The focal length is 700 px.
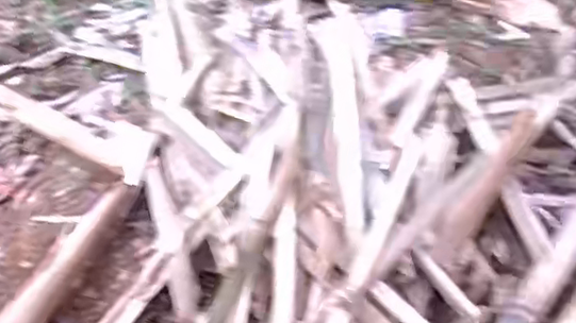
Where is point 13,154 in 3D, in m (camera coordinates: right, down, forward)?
(-0.341, -0.009, 0.833)

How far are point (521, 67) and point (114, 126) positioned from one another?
21.73 inches

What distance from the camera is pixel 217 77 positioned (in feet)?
2.860

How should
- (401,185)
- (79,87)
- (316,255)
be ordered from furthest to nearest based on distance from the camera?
(79,87) > (401,185) > (316,255)

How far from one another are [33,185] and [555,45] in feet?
2.384

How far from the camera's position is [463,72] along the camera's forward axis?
3.213 feet

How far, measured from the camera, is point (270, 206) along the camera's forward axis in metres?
0.644

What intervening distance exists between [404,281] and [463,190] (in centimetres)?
11.5

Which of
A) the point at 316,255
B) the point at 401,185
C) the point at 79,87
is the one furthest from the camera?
the point at 79,87

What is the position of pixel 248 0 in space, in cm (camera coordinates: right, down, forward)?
(-6.3, -24.7, 107.9)

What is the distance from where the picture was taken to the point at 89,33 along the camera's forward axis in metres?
0.955

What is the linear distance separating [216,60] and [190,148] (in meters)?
0.228

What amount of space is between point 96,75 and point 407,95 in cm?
41.1

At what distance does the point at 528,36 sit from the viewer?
1030mm

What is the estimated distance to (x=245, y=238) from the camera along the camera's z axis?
25.01 inches

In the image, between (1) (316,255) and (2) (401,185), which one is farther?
(2) (401,185)

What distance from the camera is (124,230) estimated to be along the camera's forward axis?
0.737 m

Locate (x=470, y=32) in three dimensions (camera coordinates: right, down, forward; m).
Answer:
(0.251, -0.181, 1.029)

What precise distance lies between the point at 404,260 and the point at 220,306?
0.171m

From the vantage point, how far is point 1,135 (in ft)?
2.764

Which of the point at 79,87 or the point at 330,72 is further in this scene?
the point at 79,87

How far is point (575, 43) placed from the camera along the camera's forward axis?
3.362 ft

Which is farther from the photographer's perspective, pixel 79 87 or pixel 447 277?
pixel 79 87
